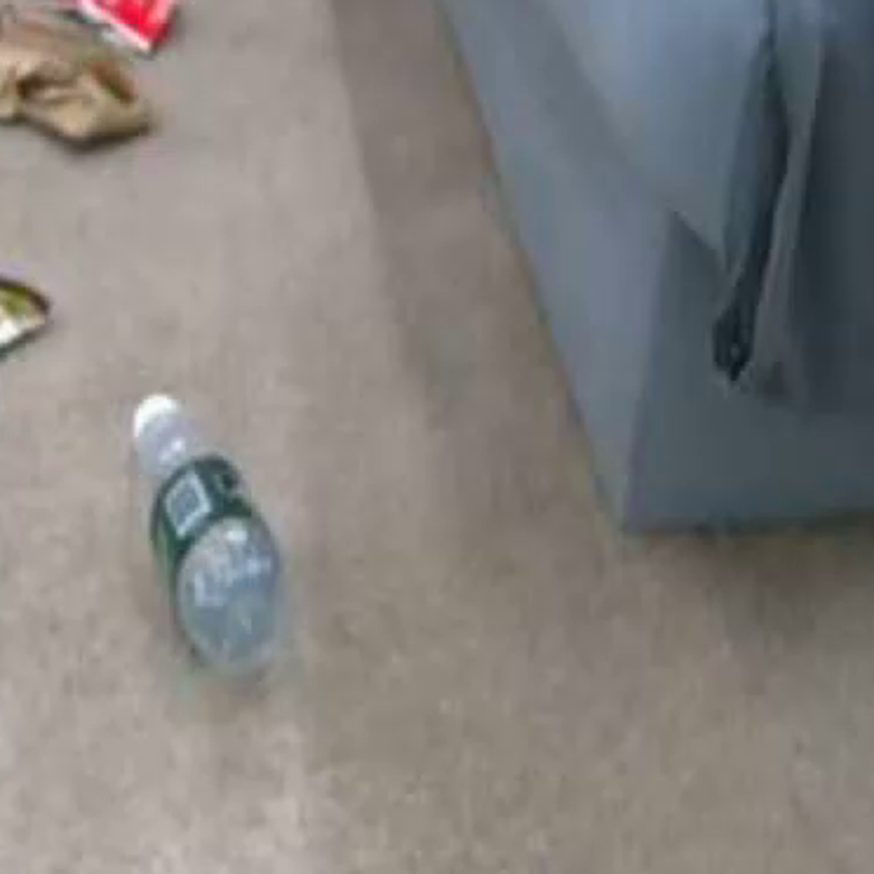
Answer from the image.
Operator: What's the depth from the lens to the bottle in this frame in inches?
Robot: 24.0
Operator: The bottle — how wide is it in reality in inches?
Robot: 2.5
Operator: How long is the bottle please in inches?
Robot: 6.4
